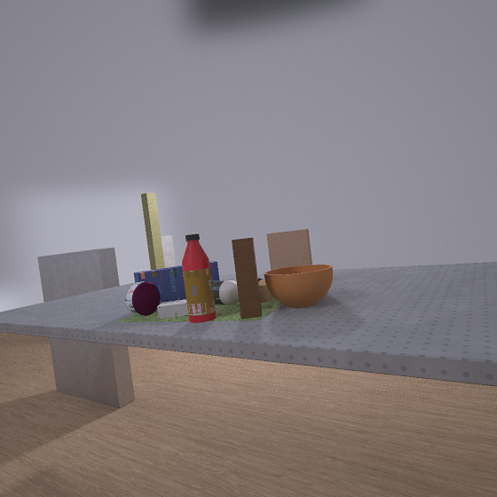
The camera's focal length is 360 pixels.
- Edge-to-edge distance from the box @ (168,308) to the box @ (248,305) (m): 0.111 meters
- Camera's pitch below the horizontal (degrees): 2°
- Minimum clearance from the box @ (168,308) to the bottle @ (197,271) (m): 0.029 meters
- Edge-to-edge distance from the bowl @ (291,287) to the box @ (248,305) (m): 0.015 meters
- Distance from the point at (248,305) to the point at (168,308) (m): 0.211 meters
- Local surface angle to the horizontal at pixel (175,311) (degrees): 90°
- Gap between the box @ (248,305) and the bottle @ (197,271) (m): 0.058 meters
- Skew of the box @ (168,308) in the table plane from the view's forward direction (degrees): 88°
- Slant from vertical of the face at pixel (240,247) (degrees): 0°
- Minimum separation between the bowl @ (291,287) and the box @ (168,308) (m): 0.170 meters
